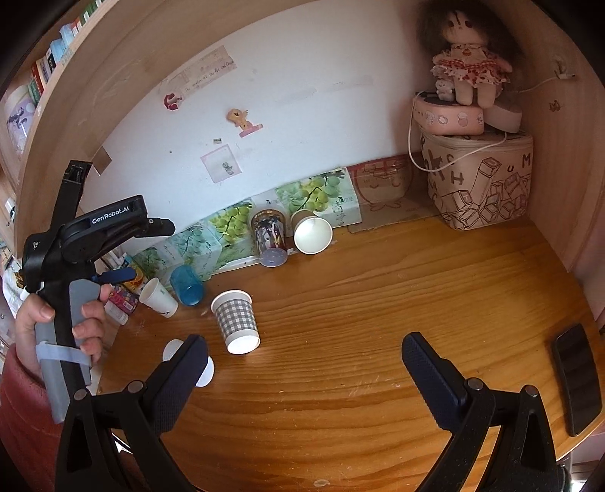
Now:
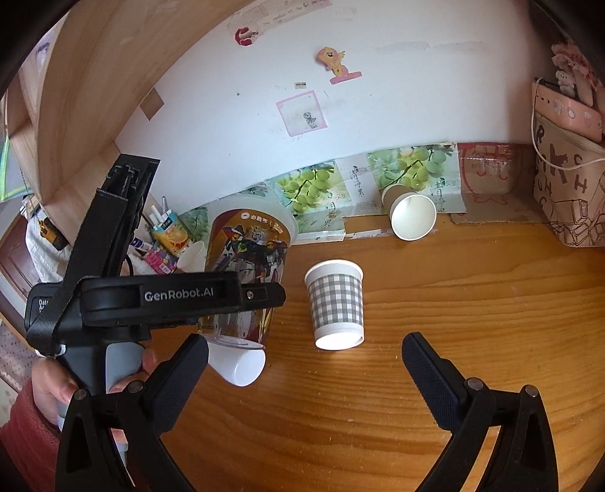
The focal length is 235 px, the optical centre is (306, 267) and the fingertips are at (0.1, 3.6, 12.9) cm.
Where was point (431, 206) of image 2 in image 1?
[326, 224]
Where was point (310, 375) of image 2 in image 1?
[248, 365]
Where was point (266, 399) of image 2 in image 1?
[221, 388]
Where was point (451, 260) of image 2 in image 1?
[346, 264]
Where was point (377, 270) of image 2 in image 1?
[289, 281]
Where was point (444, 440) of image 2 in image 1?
[353, 397]
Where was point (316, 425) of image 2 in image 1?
[258, 399]
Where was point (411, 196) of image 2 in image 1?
[309, 219]
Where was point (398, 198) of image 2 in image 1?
[298, 222]
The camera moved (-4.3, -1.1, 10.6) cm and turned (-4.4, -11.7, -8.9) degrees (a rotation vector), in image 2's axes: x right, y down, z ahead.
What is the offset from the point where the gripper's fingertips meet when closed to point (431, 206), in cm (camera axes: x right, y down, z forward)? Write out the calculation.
Same point in image 1: (326, 224)
Lens distortion: too large to triangulate
Depth: about 28.9 cm
Right of the camera: about 17.7 cm
Down from the camera: about -8.7 cm
Offset = (right, down, depth) - fingertips = (17.7, -8.7, 28.9) - (0.1, 3.6, 12.9) = (17.6, -12.3, 16.0) cm
Would the fingertips close on that exact spot? no
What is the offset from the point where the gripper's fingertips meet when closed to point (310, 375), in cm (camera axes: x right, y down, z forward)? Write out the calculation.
Same point in image 1: (248, 365)
Lens distortion: small
With the camera's turn undone = (248, 365) rotated by (4.4, 11.7, 8.9) degrees = (286, 336)
Disparity in y = 336 - 375 = -39 px
Pixels from centre = 336 - 267 = 69 px
Depth = (focal length * move down - pixels from centre * move ahead) / disparity = (235 * (-1.1) - 69 * 10.6) / (-39) = (-258.5 - 731.4) / (-39) = -989.9 / (-39) = 25.4 cm
Right of the camera: about 0.5 cm
Down from the camera: about 12.6 cm
Offset = (right, down, depth) - fingertips = (0.5, 12.6, 25.4) - (0.1, 3.6, 12.9) = (0.4, 9.0, 12.5) cm
Would the fingertips close on that exact spot? no
